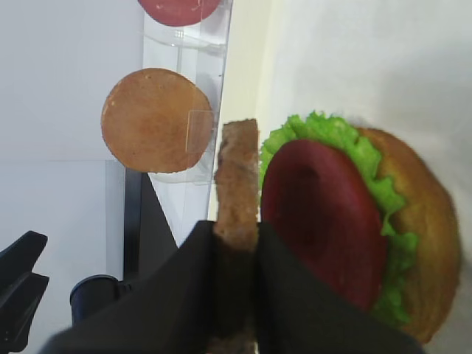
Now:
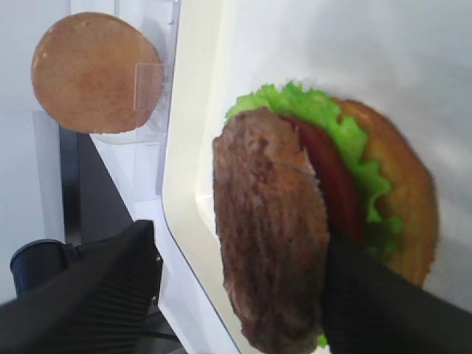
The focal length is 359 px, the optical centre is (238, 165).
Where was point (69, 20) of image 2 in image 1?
[135, 74]
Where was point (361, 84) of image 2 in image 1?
[381, 113]
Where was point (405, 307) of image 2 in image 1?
on the gripper
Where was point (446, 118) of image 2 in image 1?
[460, 138]
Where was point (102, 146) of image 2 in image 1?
[160, 191]
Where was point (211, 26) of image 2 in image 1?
[253, 74]
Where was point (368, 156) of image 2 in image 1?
[383, 174]
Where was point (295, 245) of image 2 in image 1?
moved
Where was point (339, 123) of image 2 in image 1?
[355, 144]
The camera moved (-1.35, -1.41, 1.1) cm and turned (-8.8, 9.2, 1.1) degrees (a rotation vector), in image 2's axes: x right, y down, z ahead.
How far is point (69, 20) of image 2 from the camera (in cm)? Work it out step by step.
In image 1: (135, 74)
Lens distortion: small
With the camera's turn undone = (135, 74) rotated by (8.8, -9.2, -1.1) degrees = (58, 7)
Parallax in y = 7 - 20 = -13 px
Pixels from centre = 7 - 165 = -158 px
Depth = (focal length × move down - pixels from centre × move ahead) / parallax = (359 × (-1.41) - (-158) × 1.1) / (-13) = (-506.19 - (-173.8)) / (-13) = -332.39 / (-13) = 25.6 cm
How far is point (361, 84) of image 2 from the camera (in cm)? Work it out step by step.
In image 1: (381, 113)
Lens distortion: small
With the camera's turn undone = (381, 113) rotated by (8.8, -9.2, -1.1) degrees = (320, 57)
Parallax in x = 320 - 361 = -41 px
Pixels from centre = 320 - 238 = 82 px
Depth = (focal length × move right - pixels from centre × move ahead) / parallax = (359 × (-1.35) - 82 × 1.1) / (-41) = (-484.65 - 90.2) / (-41) = -574.85 / (-41) = 14.0 cm
